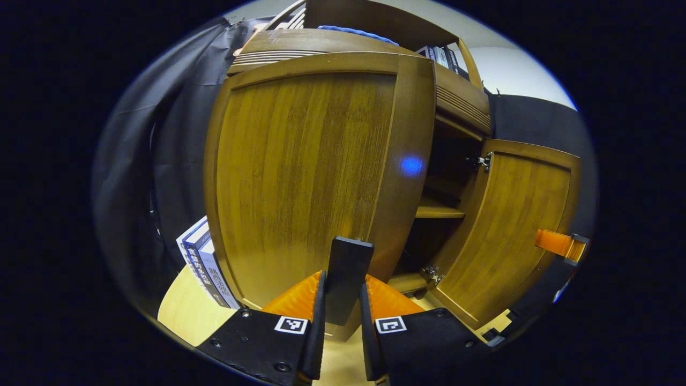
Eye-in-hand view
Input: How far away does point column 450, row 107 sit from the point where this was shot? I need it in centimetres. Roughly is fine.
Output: 24 cm
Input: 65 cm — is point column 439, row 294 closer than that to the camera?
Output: yes
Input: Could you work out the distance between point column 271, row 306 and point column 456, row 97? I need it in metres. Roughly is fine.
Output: 0.43 m
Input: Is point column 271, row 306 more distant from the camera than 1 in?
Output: yes
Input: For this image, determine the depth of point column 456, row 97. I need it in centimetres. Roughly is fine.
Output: 23 cm
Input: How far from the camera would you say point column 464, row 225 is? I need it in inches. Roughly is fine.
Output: 13 in
